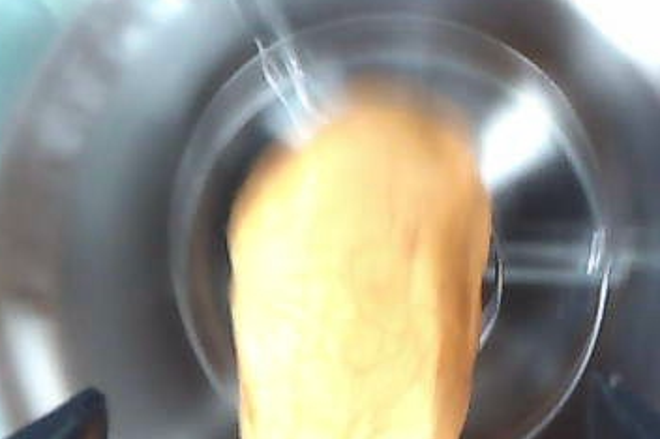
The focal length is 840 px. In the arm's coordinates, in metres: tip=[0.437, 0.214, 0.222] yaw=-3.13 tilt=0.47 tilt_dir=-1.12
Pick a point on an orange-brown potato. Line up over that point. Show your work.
Orange-brown potato: at (355, 301)
Going straight down, the gripper lands at: (398, 373)
Offset right in the image ≈ -0.009 m
Offset up in the image ≈ 0.014 m
Image right, in the arm's axes = (cos(yaw), sin(yaw)) = (cos(-3.13), sin(-3.13)) = (-1.000, -0.012)
Image up, in the arm's axes = (-sin(yaw), cos(yaw)) = (0.012, -1.000)
Move = offset right × image right + offset up × image up = -0.009 × (-1.000, -0.012) + 0.014 × (0.012, -1.000) = (0.009, -0.014) m
New position = tip + move = (0.437, 0.214) + (0.009, -0.014) = (0.446, 0.200) m
Length of the move = √(0.009² + (-0.014)²) = 0.017 m
Lined up before moving (within 0.02 m)? 0.017 < 0.02, so yes
